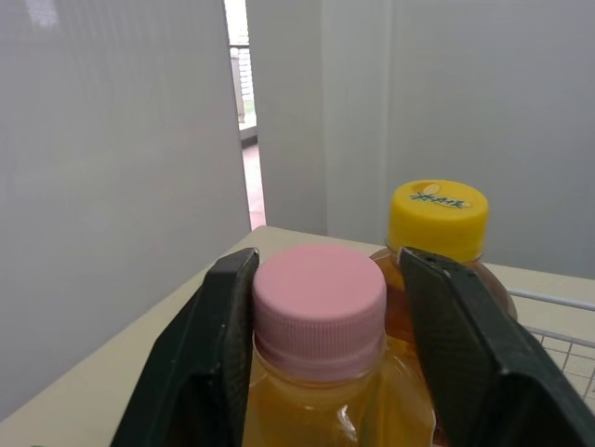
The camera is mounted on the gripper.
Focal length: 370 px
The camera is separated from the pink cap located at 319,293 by 7.7 cm.
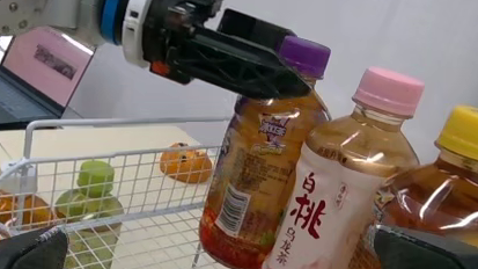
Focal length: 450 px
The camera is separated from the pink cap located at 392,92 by 21.7 cm.
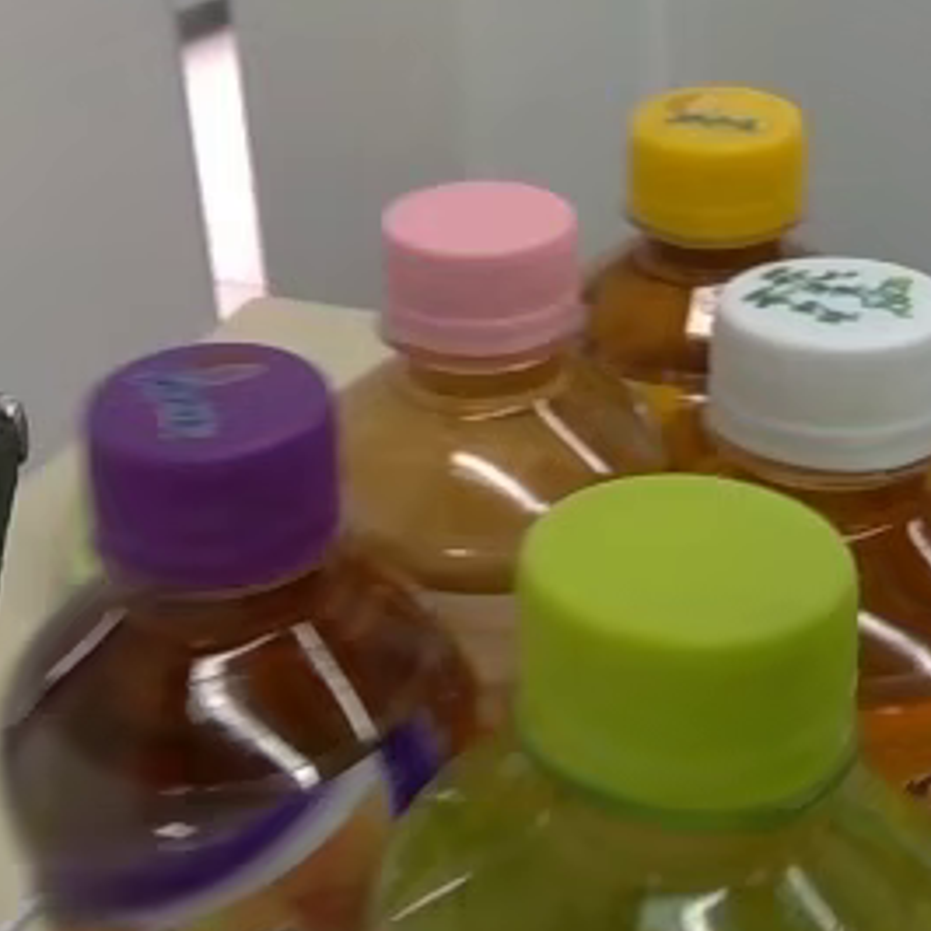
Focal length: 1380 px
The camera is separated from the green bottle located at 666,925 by 11.7 cm.
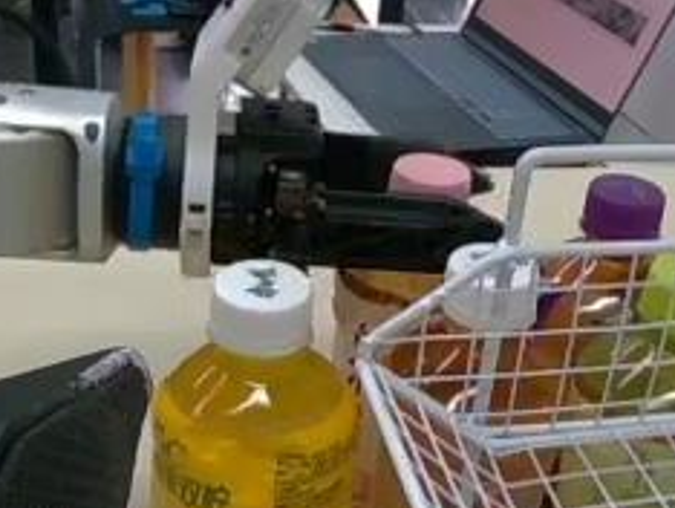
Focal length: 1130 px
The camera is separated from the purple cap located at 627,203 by 39.5 cm.
